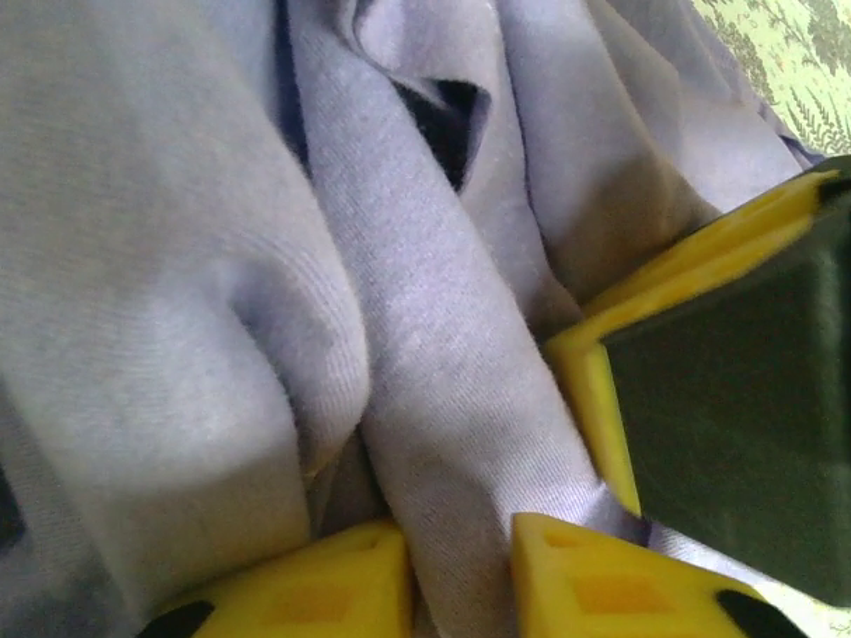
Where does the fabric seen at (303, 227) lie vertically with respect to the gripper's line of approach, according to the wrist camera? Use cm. 5.3 up
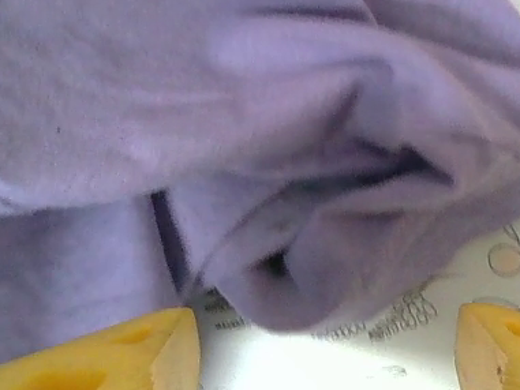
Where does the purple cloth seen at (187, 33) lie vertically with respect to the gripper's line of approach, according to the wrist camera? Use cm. 3.8 up
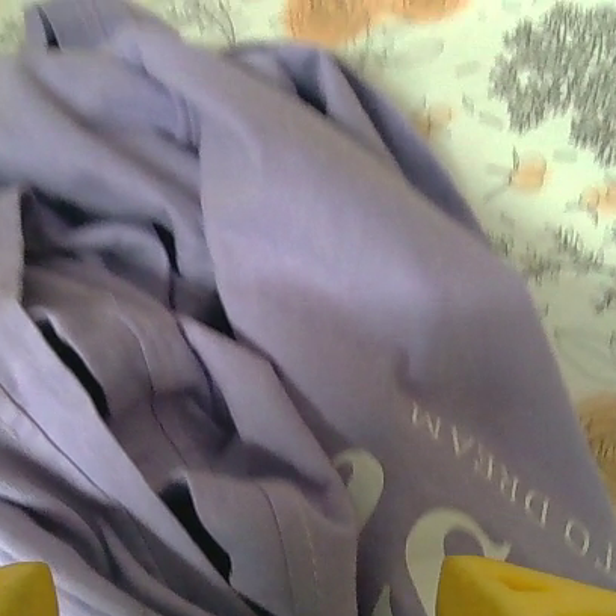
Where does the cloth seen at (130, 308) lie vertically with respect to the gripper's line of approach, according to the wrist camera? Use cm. 1.5 up
